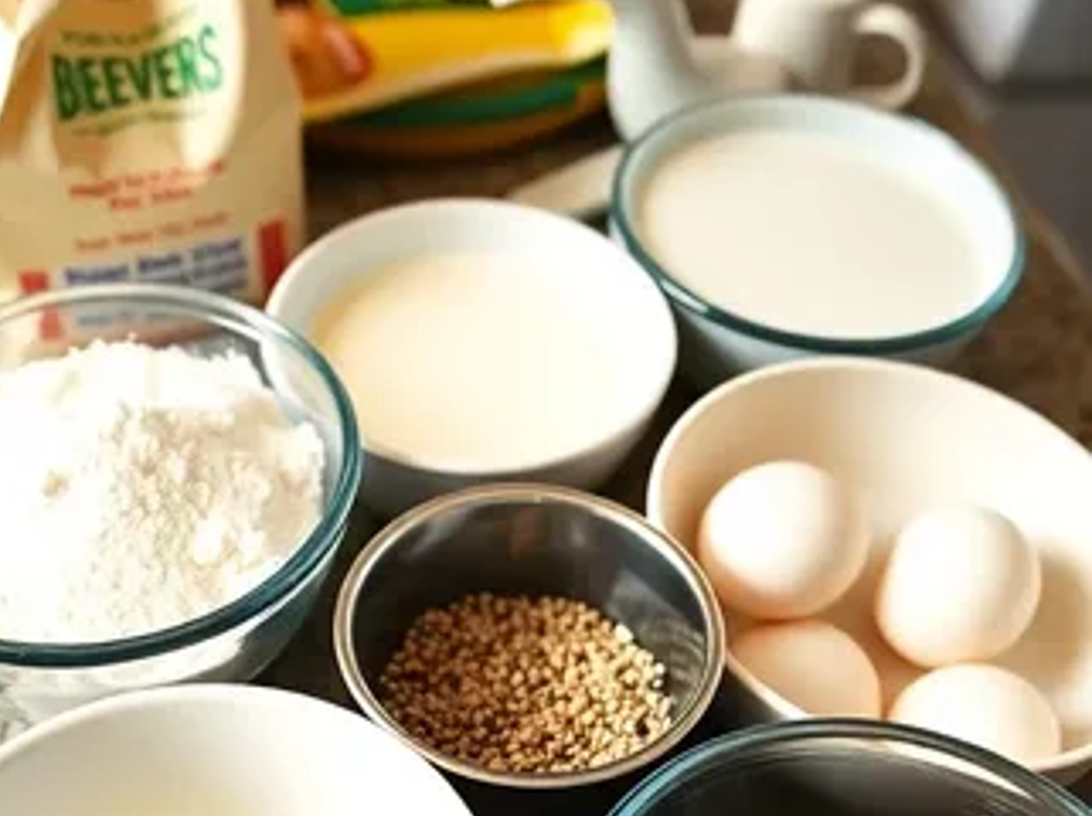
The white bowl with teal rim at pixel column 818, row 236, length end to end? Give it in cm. ~16.4 centimetres
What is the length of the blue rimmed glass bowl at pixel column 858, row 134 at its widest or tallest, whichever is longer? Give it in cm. ~16.6 centimetres
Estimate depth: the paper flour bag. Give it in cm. ~84.1 centimetres
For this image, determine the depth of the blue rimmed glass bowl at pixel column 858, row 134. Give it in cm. ~95.5 centimetres
